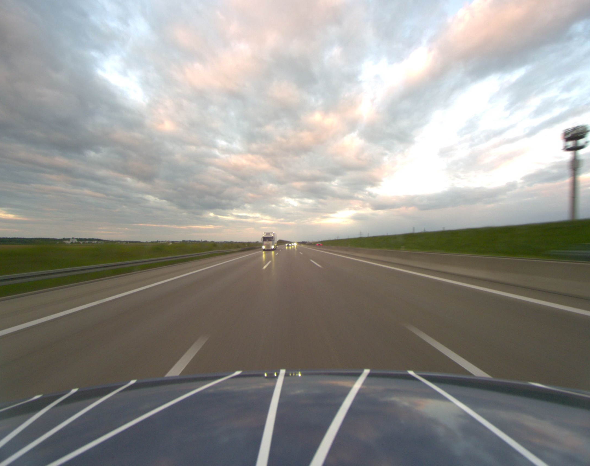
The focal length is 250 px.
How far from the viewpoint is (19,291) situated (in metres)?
8.07

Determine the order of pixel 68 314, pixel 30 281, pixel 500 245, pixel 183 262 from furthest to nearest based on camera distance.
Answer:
pixel 500 245
pixel 183 262
pixel 30 281
pixel 68 314

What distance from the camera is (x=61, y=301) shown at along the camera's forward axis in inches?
291

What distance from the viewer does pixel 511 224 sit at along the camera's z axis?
39.4 m

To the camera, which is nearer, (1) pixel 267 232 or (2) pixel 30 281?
(2) pixel 30 281

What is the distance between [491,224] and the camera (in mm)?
43814

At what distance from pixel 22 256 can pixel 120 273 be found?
4.00m

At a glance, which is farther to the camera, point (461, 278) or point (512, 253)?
point (512, 253)

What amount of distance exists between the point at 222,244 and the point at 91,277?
34.5 metres

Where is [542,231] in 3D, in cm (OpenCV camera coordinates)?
(3094, -13, 3301)

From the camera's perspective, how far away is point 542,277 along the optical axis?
23.4ft

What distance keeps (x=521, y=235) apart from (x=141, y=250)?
4540cm

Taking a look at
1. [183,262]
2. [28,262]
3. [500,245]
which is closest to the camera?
[28,262]

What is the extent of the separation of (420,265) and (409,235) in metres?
61.5

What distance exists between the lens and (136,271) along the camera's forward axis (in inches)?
565

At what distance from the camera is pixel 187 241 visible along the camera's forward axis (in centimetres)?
3084

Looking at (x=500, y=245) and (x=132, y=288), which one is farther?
(x=500, y=245)

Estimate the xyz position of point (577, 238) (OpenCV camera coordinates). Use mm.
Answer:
(29461, 625, 27680)

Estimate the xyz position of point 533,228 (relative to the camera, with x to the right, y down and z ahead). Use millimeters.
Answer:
(31689, -522, 34964)

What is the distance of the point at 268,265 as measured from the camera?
58.4ft

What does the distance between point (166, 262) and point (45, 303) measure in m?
11.6

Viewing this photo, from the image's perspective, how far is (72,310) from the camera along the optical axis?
6285 millimetres

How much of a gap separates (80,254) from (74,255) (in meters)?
0.24
